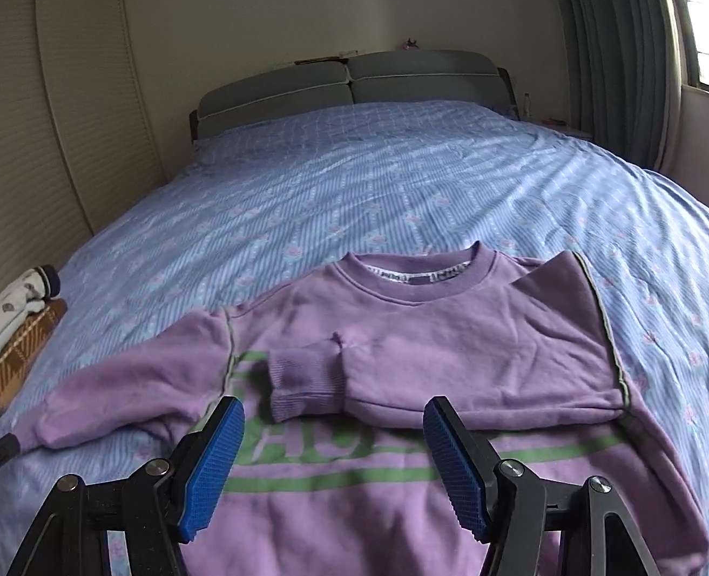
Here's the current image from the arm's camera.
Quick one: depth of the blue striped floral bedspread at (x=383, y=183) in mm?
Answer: About 571 millimetres
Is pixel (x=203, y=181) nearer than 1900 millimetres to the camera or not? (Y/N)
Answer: Y
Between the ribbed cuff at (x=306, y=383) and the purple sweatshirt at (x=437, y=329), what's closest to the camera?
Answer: The ribbed cuff
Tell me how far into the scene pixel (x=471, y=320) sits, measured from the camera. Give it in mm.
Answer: About 262 millimetres
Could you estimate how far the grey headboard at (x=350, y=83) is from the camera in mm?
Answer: About 1590 millimetres
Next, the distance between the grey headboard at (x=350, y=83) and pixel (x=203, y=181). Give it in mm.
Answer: About 1087 millimetres
